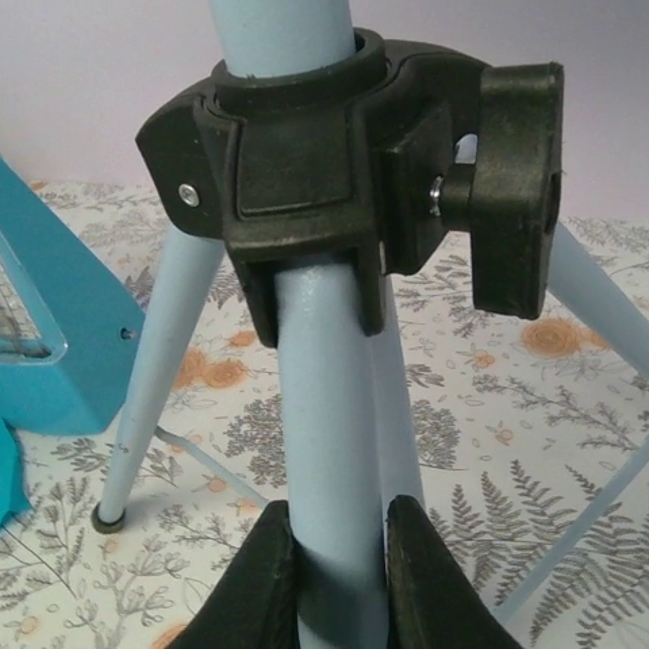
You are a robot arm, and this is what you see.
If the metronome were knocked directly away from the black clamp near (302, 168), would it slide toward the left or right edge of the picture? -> left
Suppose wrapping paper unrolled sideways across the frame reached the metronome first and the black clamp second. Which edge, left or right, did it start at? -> left
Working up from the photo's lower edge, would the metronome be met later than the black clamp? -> no
